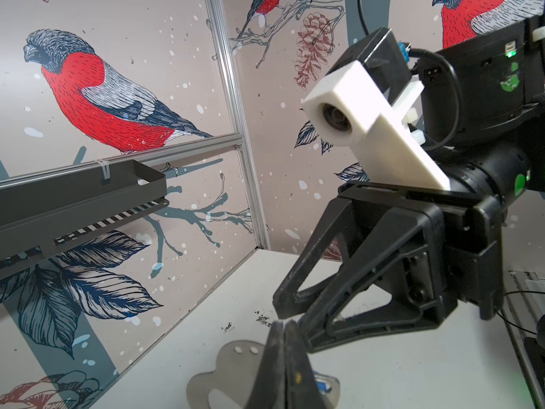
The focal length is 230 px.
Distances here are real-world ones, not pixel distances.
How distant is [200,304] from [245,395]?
31.3cm

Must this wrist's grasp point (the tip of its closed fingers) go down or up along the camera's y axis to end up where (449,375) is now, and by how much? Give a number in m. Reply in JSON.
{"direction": "down", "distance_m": 0.228}

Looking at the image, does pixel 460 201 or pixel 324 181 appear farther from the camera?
pixel 324 181

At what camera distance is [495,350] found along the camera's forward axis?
0.412 m

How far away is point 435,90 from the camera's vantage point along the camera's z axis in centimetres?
15.6

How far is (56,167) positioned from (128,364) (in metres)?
0.448

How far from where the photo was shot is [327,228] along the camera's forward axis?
14.8cm

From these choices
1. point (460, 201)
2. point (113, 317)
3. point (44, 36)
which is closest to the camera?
point (460, 201)

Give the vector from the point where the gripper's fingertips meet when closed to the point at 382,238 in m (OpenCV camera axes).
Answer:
(0.052, -0.033, 0.018)

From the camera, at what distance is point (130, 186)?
530mm

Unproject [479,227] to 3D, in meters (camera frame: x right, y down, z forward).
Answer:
(0.097, 0.010, 0.104)

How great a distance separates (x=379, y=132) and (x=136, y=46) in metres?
0.685

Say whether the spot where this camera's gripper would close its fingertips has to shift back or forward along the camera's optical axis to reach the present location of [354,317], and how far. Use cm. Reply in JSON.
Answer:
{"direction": "forward", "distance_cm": 2.7}

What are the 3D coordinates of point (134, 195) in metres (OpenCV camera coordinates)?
(-0.251, -0.016, 0.431)

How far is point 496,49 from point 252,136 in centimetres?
75.4

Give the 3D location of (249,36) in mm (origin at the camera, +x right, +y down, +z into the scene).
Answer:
(-72, -489, 711)

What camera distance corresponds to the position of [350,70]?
0.328 feet

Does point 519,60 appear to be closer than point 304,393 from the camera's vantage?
No

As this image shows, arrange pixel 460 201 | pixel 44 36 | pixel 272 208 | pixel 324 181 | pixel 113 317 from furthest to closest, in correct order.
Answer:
1. pixel 272 208
2. pixel 324 181
3. pixel 113 317
4. pixel 44 36
5. pixel 460 201

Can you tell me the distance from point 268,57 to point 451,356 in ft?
2.675

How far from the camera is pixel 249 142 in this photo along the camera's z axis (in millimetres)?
855

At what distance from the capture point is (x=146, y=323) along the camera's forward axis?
2.013ft

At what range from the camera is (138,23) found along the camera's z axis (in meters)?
0.575

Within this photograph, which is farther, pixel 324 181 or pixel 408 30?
pixel 324 181

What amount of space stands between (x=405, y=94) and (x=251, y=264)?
77.7 centimetres

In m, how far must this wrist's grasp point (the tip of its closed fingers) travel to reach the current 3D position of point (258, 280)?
0.673

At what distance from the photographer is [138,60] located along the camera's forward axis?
58.1 centimetres
